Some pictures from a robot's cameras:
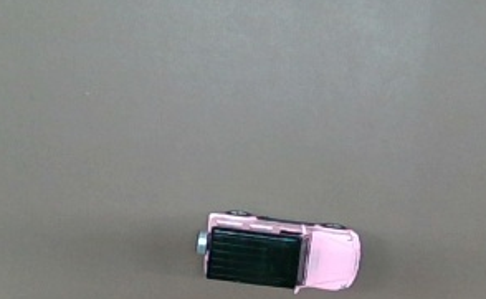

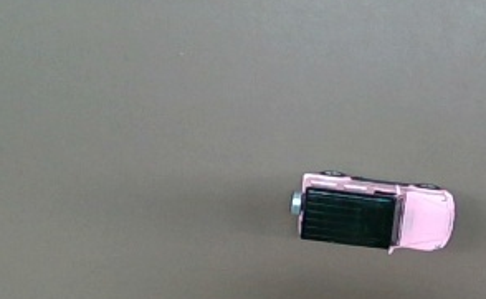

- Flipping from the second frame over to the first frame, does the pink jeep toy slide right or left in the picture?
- Left
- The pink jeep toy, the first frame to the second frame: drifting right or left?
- Right
